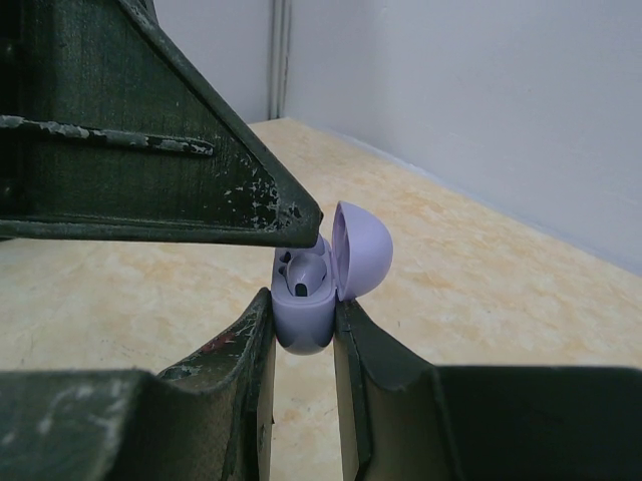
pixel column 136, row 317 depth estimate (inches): 14.7
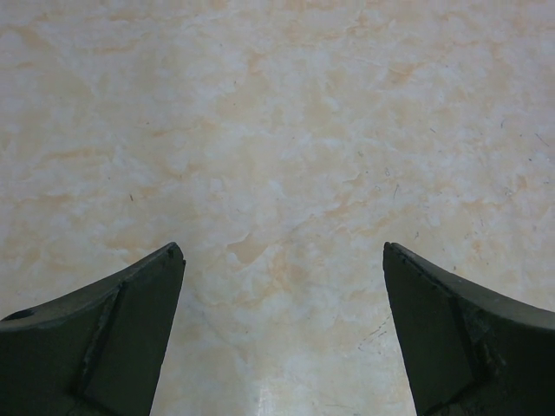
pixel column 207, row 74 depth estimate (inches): 16.5
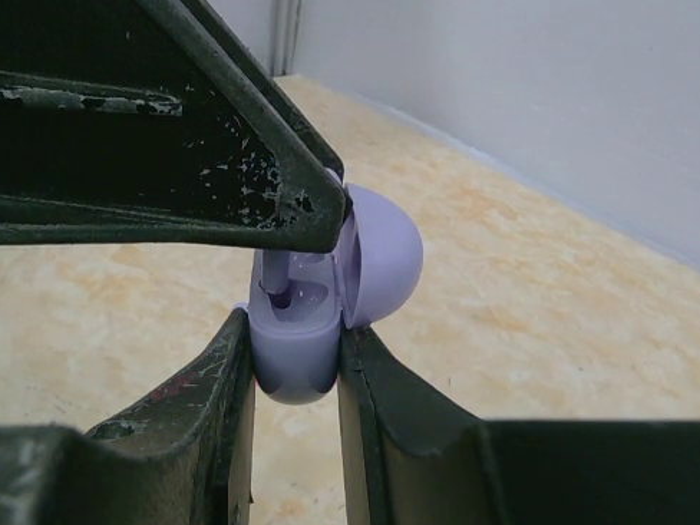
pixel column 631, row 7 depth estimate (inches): 22.3
